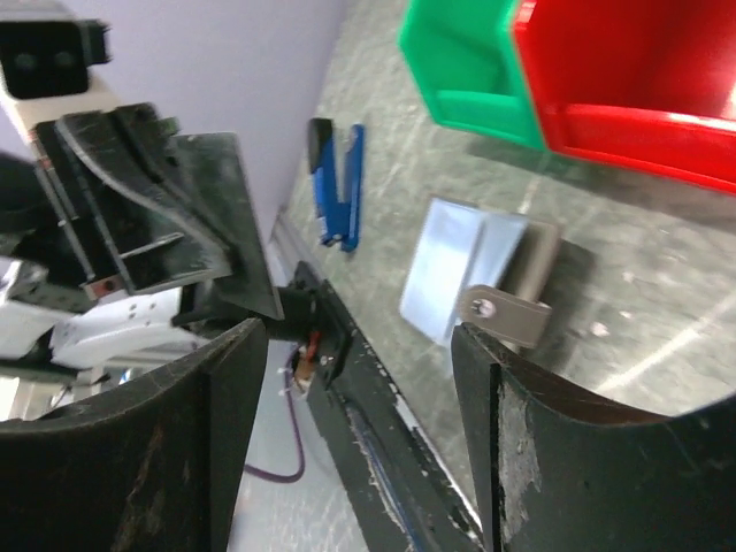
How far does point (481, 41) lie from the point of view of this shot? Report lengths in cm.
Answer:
approximately 30.8 cm
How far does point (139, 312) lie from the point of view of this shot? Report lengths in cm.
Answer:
approximately 47.1 cm
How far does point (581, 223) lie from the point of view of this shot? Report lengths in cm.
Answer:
approximately 24.1 cm
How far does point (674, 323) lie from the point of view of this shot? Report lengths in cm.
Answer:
approximately 19.1 cm
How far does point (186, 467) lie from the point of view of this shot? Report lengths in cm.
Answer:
approximately 8.7 cm
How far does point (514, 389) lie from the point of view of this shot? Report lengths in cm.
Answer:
approximately 8.6 cm
